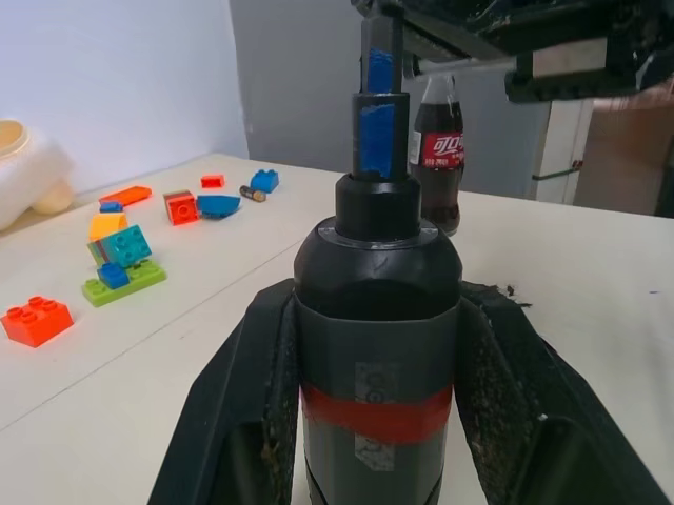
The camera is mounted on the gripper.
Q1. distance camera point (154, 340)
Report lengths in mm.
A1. The depth of point (154, 340) is 297 mm.

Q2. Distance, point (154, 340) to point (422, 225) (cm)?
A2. The distance of point (154, 340) from point (422, 225) is about 26.6 cm.

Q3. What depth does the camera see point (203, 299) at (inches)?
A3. Point (203, 299) is at a depth of 13.6 in.

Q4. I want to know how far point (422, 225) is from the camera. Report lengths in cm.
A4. From where the picture was taken, point (422, 225) is about 8.5 cm away.

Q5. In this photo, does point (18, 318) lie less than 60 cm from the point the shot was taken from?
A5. yes

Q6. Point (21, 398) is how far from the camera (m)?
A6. Point (21, 398) is at a depth of 0.249 m.

